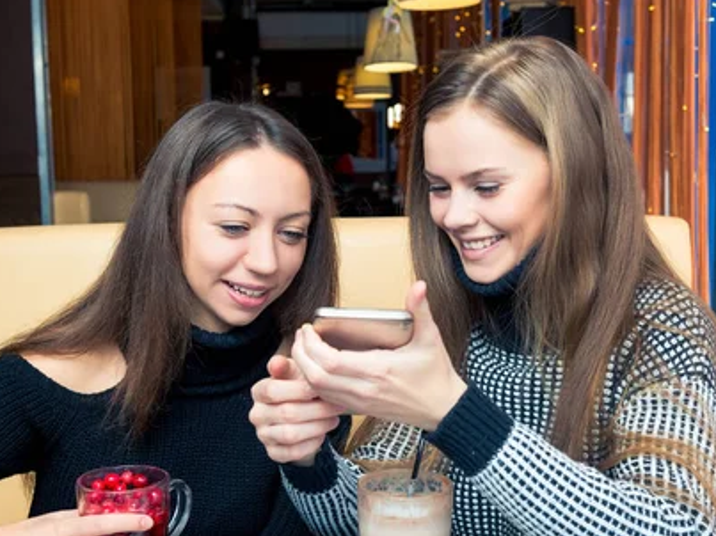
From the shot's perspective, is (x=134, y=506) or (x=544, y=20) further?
(x=544, y=20)

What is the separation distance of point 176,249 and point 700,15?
9.48 feet

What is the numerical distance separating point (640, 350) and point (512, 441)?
0.35 meters

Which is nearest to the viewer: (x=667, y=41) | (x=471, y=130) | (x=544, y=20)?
(x=471, y=130)

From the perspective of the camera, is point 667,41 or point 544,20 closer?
point 544,20

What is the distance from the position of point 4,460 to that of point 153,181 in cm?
47

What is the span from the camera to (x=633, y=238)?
144 centimetres

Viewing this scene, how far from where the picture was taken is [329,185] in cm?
171

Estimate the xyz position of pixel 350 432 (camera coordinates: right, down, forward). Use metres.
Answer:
(-0.01, 0.30, 1.85)

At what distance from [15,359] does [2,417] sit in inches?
3.6

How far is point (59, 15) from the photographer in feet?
15.5

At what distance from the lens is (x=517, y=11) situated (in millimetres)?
3702

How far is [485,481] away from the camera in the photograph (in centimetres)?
109

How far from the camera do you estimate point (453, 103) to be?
146 centimetres

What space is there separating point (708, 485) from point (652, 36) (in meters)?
3.29

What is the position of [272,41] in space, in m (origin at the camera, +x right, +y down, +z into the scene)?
(-0.75, -1.99, 9.05)

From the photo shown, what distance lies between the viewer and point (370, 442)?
5.22 feet

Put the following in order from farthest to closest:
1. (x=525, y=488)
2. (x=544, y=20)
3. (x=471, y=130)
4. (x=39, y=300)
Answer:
1. (x=544, y=20)
2. (x=39, y=300)
3. (x=471, y=130)
4. (x=525, y=488)

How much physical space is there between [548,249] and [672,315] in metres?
0.19

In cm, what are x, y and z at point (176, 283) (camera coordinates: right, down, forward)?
(-28, 2, 156)

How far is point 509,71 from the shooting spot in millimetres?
1454

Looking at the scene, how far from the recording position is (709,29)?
397cm

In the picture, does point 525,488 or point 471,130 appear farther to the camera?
point 471,130
